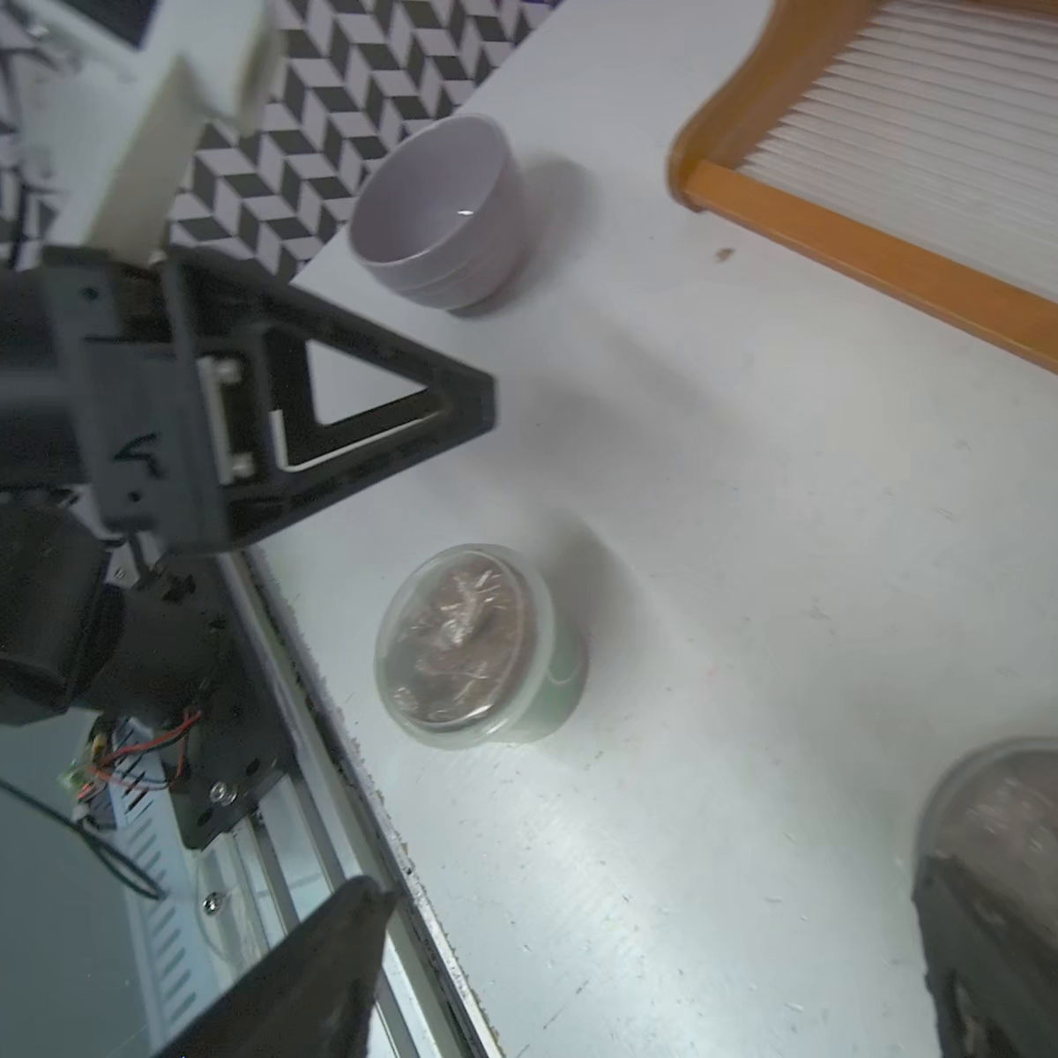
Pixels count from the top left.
the lilac bowl width across	10 centimeters
the lilac bowl vs the green-sided seed container closest	The green-sided seed container
